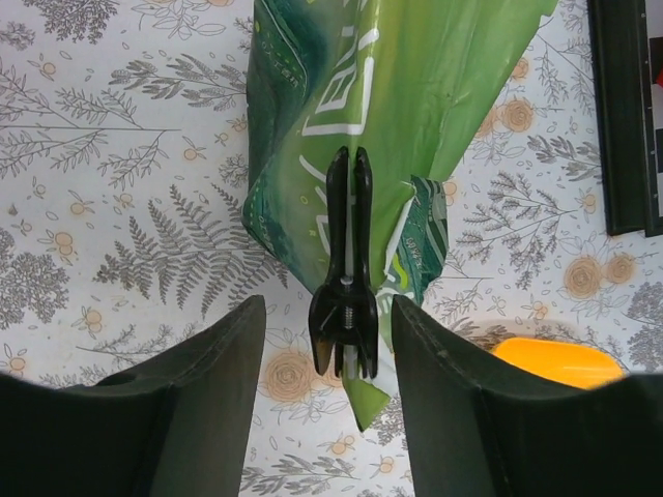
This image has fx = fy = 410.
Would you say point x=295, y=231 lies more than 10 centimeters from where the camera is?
yes
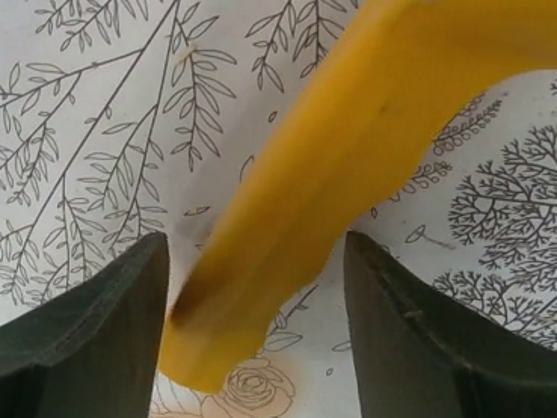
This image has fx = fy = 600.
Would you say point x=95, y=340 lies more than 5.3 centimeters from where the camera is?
yes
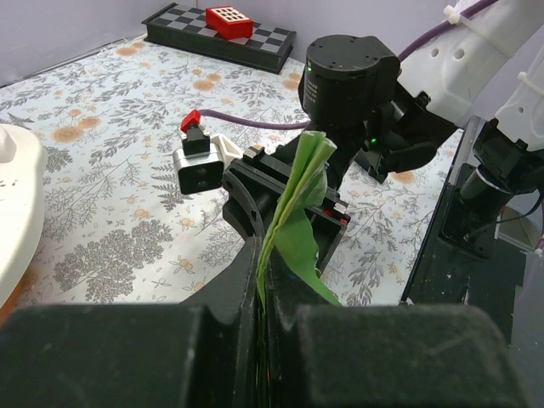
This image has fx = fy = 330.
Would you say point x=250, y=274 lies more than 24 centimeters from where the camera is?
no
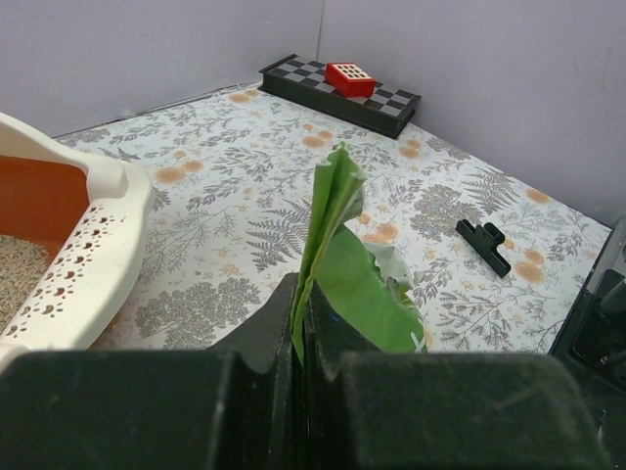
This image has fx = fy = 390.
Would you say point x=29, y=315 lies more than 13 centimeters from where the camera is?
yes
